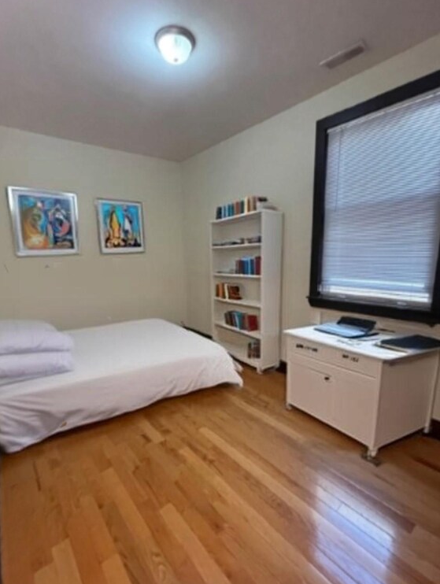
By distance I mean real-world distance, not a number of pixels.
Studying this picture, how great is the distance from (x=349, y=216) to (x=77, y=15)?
7.21 feet

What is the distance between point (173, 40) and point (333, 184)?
60.8 inches

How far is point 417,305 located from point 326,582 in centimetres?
170

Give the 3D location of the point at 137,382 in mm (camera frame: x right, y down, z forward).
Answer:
(-614, 678, 2123)

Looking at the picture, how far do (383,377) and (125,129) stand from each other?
3.23 metres

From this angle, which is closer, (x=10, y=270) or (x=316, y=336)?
(x=316, y=336)

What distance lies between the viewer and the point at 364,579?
1.07 meters

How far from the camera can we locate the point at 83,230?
11.5 feet

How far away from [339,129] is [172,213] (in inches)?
95.2

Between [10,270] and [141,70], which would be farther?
[10,270]

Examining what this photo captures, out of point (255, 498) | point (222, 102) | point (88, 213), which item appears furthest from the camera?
point (88, 213)

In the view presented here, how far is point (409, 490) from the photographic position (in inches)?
59.2

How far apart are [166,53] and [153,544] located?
2670 millimetres

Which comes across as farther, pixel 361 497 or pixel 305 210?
pixel 305 210

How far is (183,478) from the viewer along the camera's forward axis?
1.57m

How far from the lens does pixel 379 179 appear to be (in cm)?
224

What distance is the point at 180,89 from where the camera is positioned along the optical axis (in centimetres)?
243

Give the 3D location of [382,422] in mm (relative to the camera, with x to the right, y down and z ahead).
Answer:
(972, 786, 1745)

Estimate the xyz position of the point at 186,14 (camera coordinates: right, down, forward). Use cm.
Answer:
(-19, -154, 171)

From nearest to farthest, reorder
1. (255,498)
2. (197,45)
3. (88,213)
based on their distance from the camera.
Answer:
(255,498), (197,45), (88,213)

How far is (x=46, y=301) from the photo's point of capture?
3300 mm

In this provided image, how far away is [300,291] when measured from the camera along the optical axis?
2.87 m

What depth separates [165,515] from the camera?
134 centimetres
